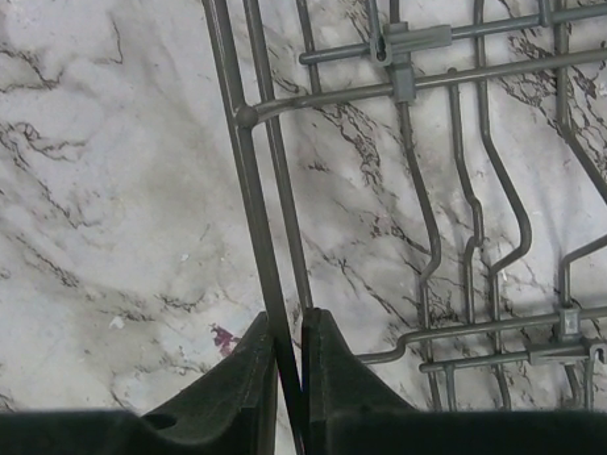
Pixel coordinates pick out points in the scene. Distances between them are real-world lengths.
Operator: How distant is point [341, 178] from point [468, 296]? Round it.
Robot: Around 0.07 m.
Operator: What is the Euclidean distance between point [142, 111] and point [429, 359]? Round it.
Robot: The distance is about 0.16 m.
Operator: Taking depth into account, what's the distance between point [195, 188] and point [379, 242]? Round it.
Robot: Roughly 0.08 m.
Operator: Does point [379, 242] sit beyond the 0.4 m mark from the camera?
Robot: no
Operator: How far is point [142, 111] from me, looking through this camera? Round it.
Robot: I'd say 0.20 m.
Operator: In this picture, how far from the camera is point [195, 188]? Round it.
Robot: The camera is 0.21 m from point [195, 188].
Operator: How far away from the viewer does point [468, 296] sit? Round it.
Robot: Around 0.21 m.
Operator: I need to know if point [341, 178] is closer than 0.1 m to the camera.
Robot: no
